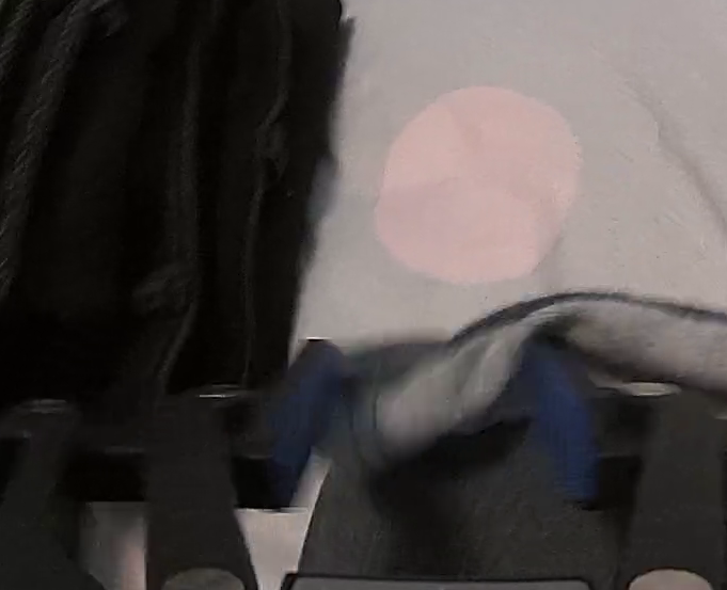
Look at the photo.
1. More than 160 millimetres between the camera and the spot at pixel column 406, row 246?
yes
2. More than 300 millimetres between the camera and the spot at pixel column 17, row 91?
no
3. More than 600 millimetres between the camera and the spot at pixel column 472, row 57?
no
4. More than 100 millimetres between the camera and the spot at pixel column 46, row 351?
yes
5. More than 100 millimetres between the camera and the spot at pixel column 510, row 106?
yes
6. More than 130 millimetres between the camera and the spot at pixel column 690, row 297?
yes
